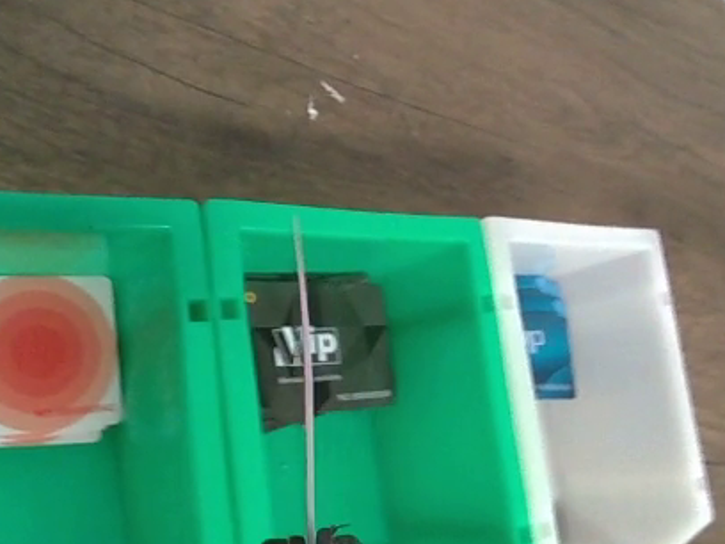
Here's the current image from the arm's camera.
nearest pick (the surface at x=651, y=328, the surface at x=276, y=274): the surface at x=276, y=274
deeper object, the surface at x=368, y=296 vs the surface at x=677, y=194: the surface at x=677, y=194
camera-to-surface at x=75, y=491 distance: 0.243 m
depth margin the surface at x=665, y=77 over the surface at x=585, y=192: 0.091 m
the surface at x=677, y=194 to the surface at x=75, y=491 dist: 0.461 m
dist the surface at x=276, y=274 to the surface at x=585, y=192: 0.262 m
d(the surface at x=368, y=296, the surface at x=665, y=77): 0.373 m
